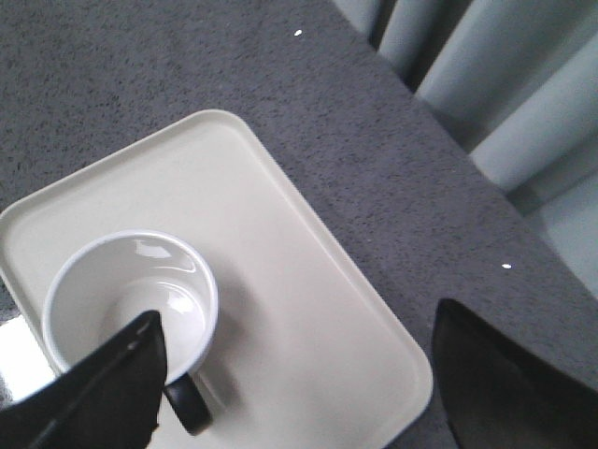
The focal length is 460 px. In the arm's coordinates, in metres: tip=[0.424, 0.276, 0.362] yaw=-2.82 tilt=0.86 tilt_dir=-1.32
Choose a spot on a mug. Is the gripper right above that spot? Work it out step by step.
Mug: pixel (127, 273)
Going straight down, the gripper lands at: (278, 421)
Gap right in the picture ≈ -0.106 m
Gap up in the picture ≈ 0.091 m
Picture right, in the arm's axes = (cos(yaw), sin(yaw)) = (cos(-2.82), sin(-2.82)) = (-0.949, -0.316)
Picture up, in the arm's axes = (-sin(yaw), cos(yaw)) = (0.316, -0.949)
Move = gap right * picture right + gap up * picture up = -0.106 * (-0.949, -0.316) + 0.091 * (0.316, -0.949) = (0.129, -0.053) m
Target = tip + move = (0.424, 0.276) + (0.129, -0.053) = (0.553, 0.223) m
Length of the move = sqrt(0.129^2 + (-0.053)^2) = 0.139 m
Lined up (within 0.02 m)? 0.139 >= 0.02, so no
